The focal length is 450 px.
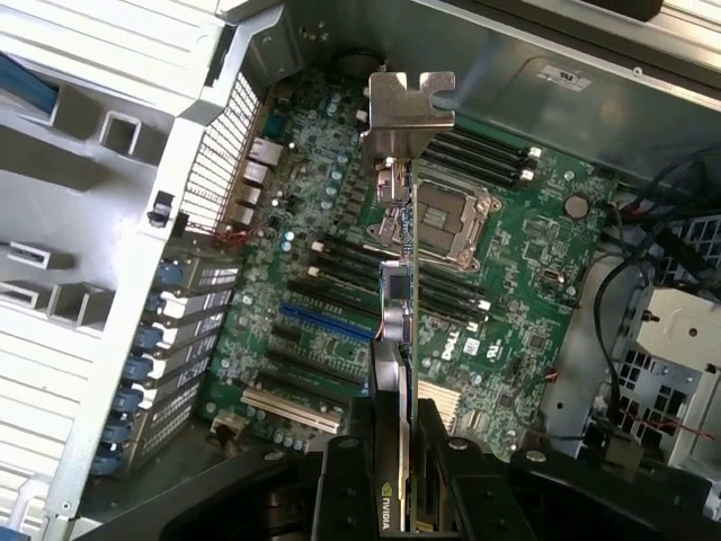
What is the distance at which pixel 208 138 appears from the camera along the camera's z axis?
9.70 inches

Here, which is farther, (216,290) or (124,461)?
(216,290)

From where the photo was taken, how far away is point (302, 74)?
15.02 inches

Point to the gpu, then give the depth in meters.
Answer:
[397, 327], 0.153 meters

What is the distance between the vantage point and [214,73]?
250 mm

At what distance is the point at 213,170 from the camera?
0.925 feet

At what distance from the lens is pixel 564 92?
29.2 cm

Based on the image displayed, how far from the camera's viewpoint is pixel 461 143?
1.243ft

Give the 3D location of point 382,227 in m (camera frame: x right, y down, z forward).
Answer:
(0.018, -0.041, 0.378)

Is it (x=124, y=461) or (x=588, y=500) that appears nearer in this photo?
(x=588, y=500)

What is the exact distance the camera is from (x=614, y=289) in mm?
397

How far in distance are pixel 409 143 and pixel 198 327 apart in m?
0.240

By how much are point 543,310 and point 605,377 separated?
85 millimetres

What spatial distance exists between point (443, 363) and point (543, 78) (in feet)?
0.763

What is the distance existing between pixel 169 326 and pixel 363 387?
172 mm

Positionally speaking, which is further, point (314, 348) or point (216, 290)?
point (314, 348)

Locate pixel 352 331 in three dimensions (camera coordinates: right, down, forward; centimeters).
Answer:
(-0.8, 4.9, 38.3)

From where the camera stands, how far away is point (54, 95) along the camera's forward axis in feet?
1.174
